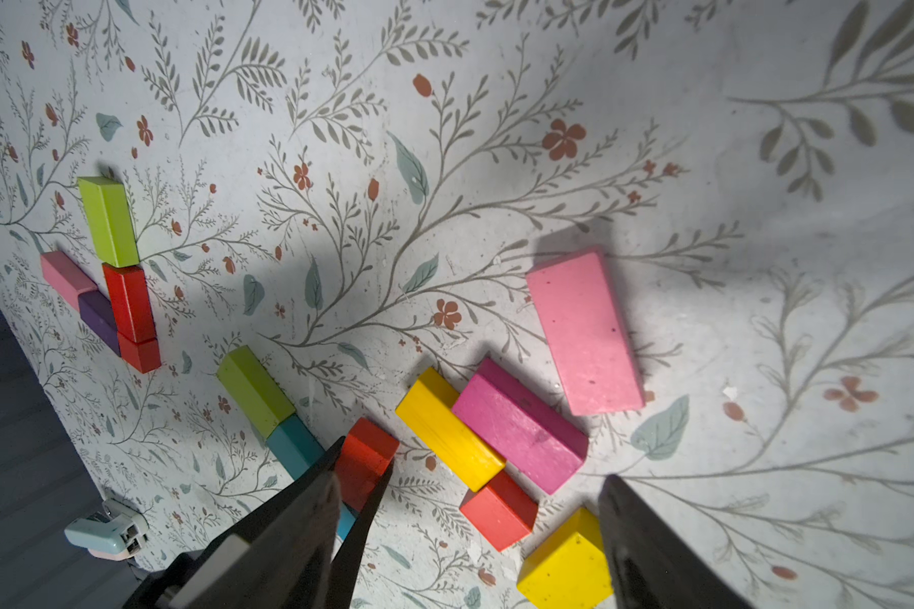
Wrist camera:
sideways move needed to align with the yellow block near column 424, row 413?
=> The off-center distance of the yellow block near column 424, row 413 from the gripper centerline is 2.6 cm to the left.
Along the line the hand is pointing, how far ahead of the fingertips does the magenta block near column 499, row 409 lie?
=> Along where the gripper points, the separation between its tips and the magenta block near column 499, row 409 is 5.8 cm.
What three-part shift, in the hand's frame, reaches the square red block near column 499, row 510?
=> The displacement from the fingertips to the square red block near column 499, row 510 in the end-effector frame is 1.3 cm to the right, 8.3 cm down and 5.0 cm forward.
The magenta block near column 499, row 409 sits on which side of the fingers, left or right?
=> For alignment with the magenta block near column 499, row 409, the direction of travel is right.
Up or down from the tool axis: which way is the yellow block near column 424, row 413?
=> In the gripper's own frame, pointing straight at the yellow block near column 424, row 413 requires the gripper to move down.
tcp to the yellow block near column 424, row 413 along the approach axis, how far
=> Along the gripper's pointing direction, the yellow block near column 424, row 413 lies ahead of the fingertips by 7.2 cm.
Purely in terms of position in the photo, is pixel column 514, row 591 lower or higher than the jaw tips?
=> In the photo, pixel column 514, row 591 appears lower than the jaw tips.
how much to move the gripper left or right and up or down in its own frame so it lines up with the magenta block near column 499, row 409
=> The in-plane displacement from the gripper axis to the magenta block near column 499, row 409 amounts to 1.1 cm to the right and 2.6 cm down.
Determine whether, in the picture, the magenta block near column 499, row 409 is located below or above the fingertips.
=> In the picture, the magenta block near column 499, row 409 is above the fingertips.
